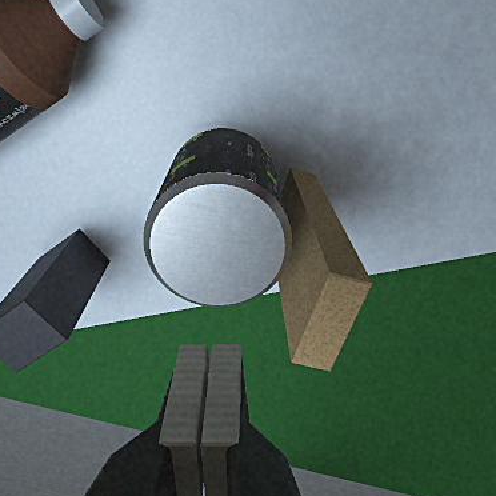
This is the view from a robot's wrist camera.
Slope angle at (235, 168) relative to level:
89°
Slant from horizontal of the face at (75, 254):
90°
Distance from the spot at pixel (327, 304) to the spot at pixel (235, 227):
2 inches
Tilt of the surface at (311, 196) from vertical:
0°
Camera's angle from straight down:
26°
